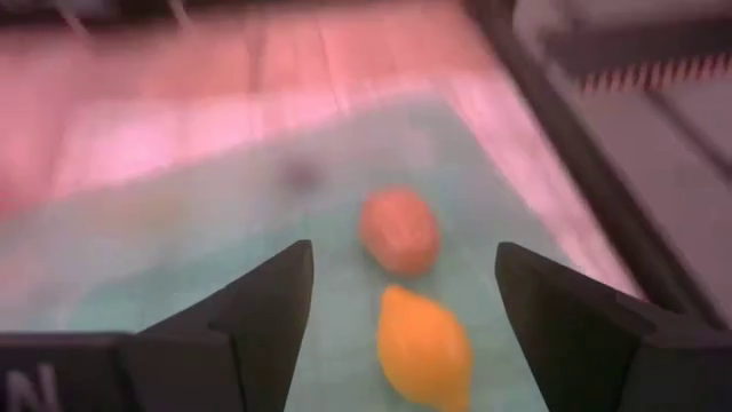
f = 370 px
Q1. Would the robot find the brownish-orange potato at pixel column 399, row 229 too wide for its fingers, which open to 0.02 m?
A1. Yes.

Q2. If the yellow lemon at pixel column 426, row 346 were slid to the brownish-orange potato at pixel column 399, row 229, which way would it move in the image, down or up?
A2. Up.

